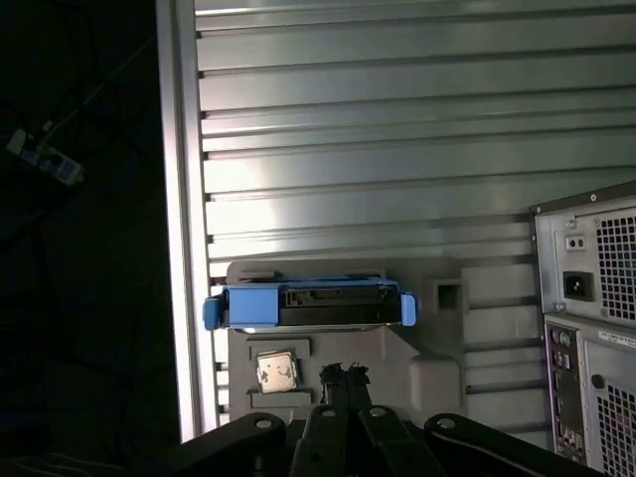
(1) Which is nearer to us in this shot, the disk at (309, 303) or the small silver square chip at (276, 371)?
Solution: the disk
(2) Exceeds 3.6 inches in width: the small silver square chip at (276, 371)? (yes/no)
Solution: no
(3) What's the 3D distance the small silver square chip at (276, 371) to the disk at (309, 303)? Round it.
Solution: 6 inches
